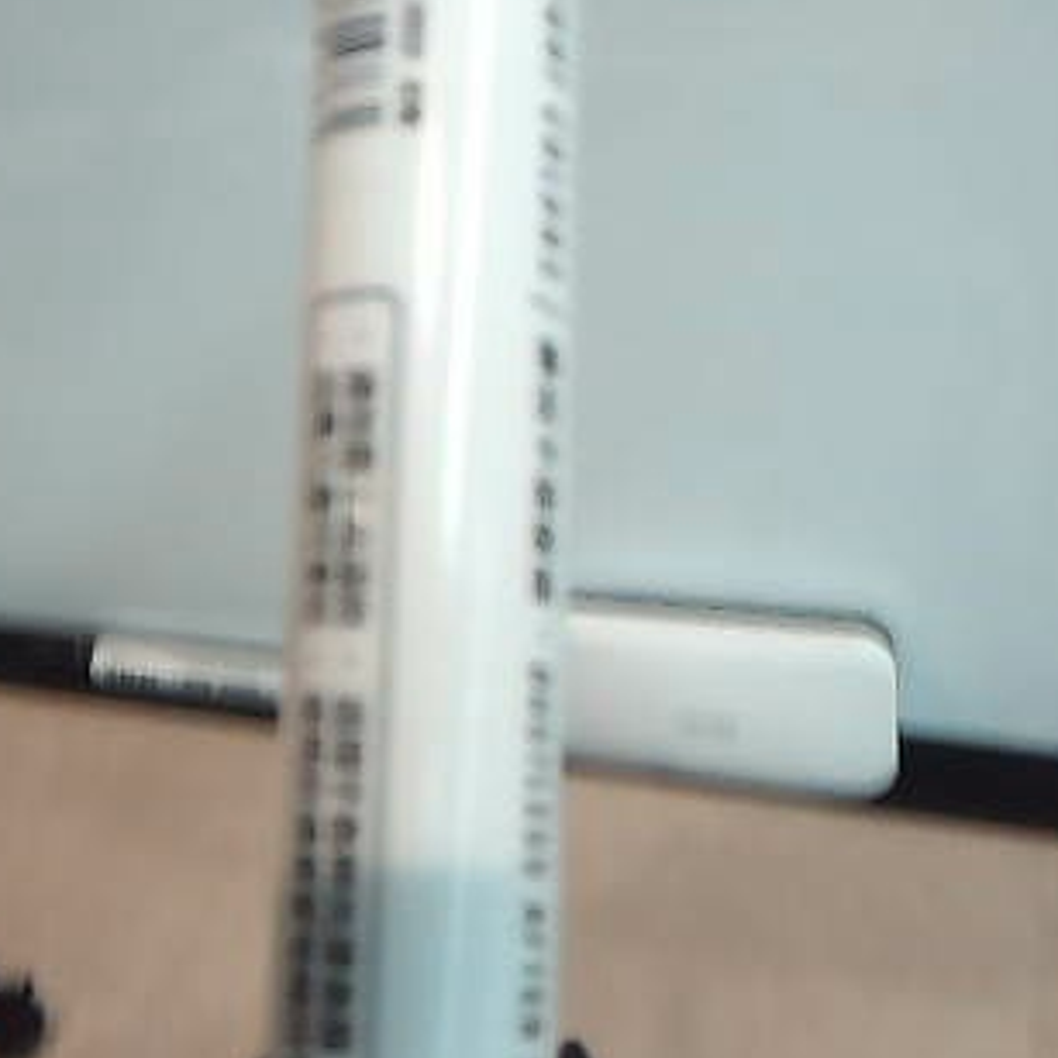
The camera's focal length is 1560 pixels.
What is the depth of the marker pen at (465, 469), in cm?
7.7
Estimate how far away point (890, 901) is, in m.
1.355
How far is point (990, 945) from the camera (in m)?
1.302
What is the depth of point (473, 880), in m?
0.075
